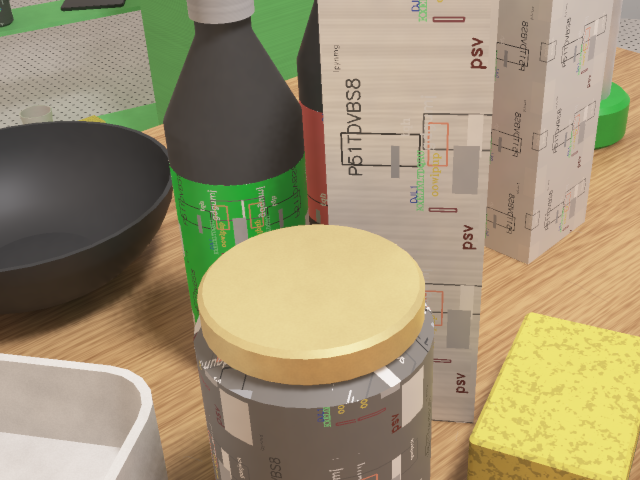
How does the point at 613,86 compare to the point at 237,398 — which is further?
the point at 613,86

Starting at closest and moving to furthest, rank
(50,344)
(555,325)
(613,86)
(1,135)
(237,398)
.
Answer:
(237,398), (555,325), (50,344), (1,135), (613,86)

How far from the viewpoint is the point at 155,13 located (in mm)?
1674

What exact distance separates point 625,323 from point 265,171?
0.778 ft

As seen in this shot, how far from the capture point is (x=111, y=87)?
2519mm

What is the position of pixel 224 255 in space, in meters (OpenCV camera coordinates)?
(-0.036, 0.006, 0.338)

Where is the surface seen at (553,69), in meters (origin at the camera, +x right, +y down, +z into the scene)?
(0.131, -0.096, 0.499)

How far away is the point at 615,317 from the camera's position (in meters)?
0.515

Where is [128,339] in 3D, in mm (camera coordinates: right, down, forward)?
(-112, 58, 519)

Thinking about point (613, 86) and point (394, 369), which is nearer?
point (394, 369)

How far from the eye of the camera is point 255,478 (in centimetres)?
32.0

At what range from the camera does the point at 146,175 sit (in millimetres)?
610

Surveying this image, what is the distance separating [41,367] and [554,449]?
23.8cm

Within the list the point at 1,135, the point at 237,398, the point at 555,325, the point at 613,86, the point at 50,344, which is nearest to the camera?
the point at 237,398

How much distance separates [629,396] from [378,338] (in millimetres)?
168

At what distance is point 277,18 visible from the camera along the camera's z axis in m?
1.495

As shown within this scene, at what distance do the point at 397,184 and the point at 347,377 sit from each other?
11.3 centimetres

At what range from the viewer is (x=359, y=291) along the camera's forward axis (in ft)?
1.030

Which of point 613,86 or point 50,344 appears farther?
point 613,86

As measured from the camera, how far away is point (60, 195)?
63.6 centimetres

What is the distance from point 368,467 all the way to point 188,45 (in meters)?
1.403

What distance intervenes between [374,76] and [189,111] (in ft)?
0.314

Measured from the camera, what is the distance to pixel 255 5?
1456 millimetres
